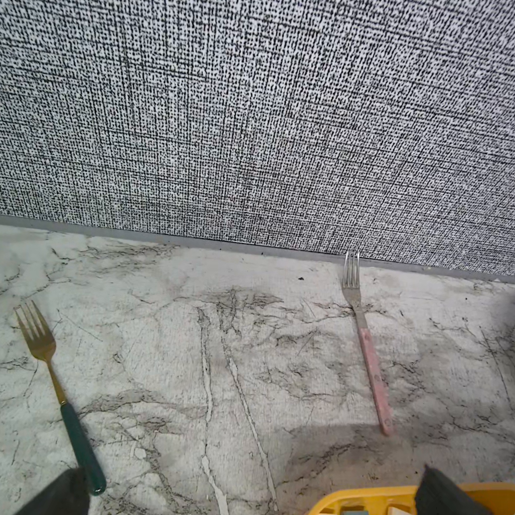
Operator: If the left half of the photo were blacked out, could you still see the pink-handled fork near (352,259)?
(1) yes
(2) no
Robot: (1)
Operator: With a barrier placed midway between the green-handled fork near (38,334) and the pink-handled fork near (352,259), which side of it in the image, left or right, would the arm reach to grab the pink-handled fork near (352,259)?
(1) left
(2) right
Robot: (2)
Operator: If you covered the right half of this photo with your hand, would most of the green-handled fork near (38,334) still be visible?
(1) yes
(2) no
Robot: (1)
